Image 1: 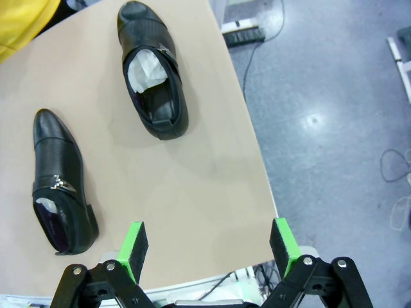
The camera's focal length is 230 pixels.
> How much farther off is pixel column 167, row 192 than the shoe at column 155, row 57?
Just about 94 mm.
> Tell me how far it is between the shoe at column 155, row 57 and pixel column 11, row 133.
My estimate is 383 mm.
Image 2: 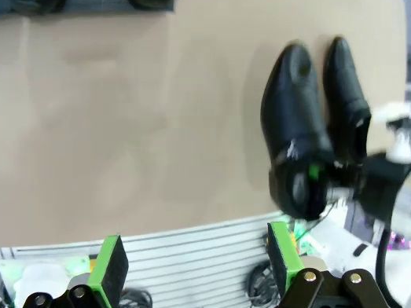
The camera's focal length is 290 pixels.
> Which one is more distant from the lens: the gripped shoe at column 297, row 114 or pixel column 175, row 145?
I'd go with pixel column 175, row 145.
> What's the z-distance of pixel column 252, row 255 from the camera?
Roughly 804 mm from the viewpoint.
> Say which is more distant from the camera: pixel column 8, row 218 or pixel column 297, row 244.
Pixel column 297, row 244 is further away.
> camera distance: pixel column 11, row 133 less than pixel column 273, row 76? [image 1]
yes
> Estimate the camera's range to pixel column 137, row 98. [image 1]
About 315 mm.
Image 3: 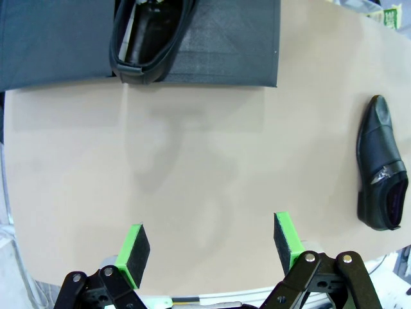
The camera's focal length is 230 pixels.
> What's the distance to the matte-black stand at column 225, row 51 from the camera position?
I'd say 288 mm.
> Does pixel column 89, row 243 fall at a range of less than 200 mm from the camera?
no
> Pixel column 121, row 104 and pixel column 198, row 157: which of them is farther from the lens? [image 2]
My answer is pixel column 198, row 157.
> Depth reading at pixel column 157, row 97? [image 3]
Estimated at 352 mm.
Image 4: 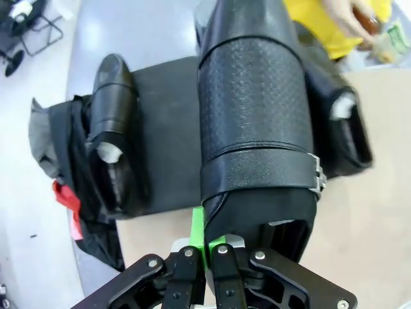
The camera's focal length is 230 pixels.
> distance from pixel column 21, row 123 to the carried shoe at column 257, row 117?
That's roughly 2316 mm.
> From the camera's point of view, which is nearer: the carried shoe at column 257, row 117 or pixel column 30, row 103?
It's the carried shoe at column 257, row 117.
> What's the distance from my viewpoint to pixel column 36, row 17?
Maybe 1432 mm.
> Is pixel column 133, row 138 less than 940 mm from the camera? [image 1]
yes
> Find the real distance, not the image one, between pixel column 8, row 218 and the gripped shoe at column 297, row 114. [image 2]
My estimate is 507 mm.
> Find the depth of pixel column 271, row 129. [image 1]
Somewhere near 1269 mm.
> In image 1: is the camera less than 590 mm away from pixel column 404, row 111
no
